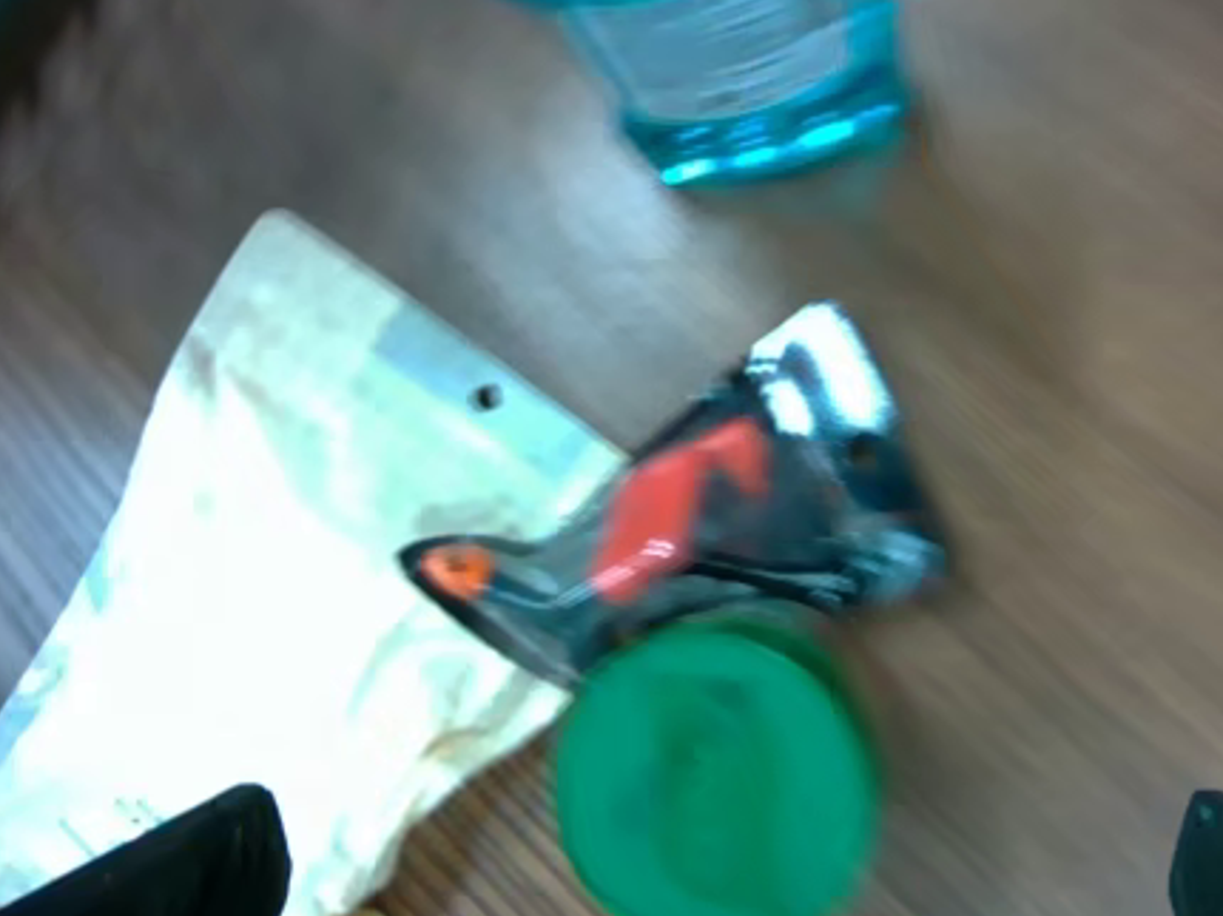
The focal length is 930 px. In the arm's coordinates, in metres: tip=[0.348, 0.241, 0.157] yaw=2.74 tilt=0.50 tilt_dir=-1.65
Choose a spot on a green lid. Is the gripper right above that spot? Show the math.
Green lid: pixel (718, 772)
Where the gripper would land: (808, 693)
Error right in the picture ~ -0.018 m
Error up in the picture ~ -0.016 m
Picture right, in the arm's axes = (cos(yaw), sin(yaw)) = (cos(2.74), sin(2.74)) = (-0.920, 0.391)
Picture up, in the arm's axes = (-sin(yaw), cos(yaw)) = (-0.391, -0.920)
Move = error right * picture right + error up * picture up = -0.018 * (-0.920, 0.391) + (-0.016) * (-0.391, -0.920) = (0.023, 0.008) m
Target = tip + move = (0.348, 0.241) + (0.023, 0.008) = (0.371, 0.249) m
Distance to move = sqrt(0.023**2 + 0.008**2) = 0.024 m
Lined up (within 0.02 m)? 0.024 >= 0.02, so no
